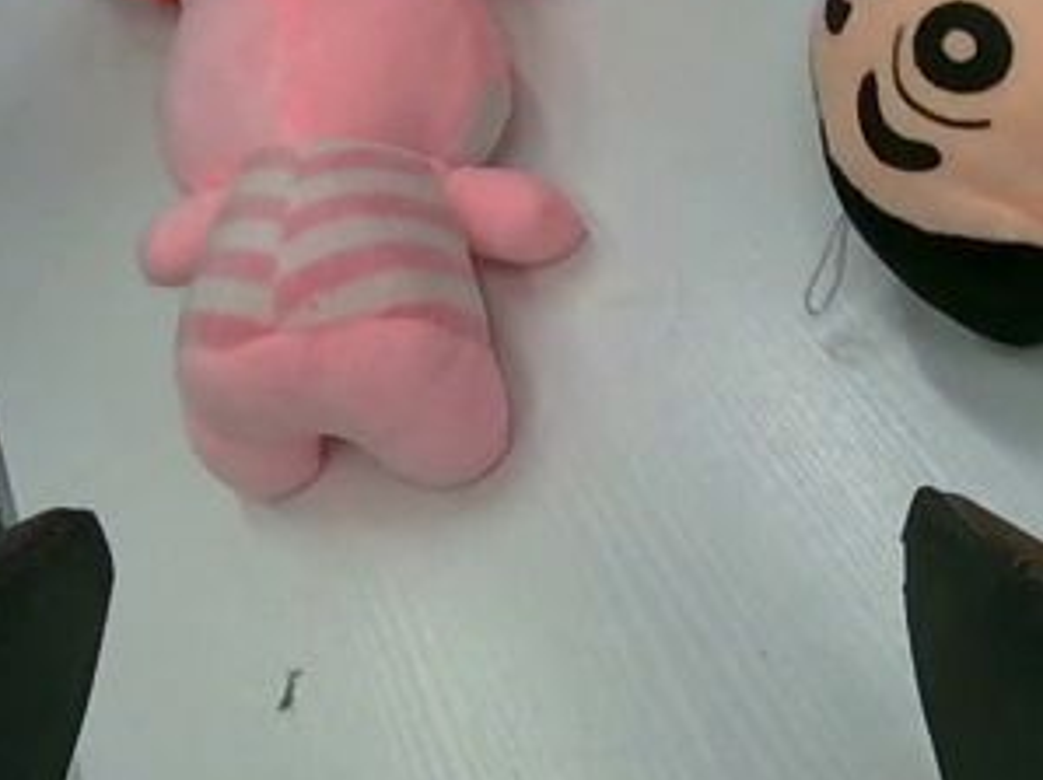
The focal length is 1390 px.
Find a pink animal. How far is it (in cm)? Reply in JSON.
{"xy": [337, 89], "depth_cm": 39.9}
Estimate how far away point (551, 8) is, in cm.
47.8
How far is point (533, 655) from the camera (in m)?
0.36
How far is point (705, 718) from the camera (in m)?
0.34
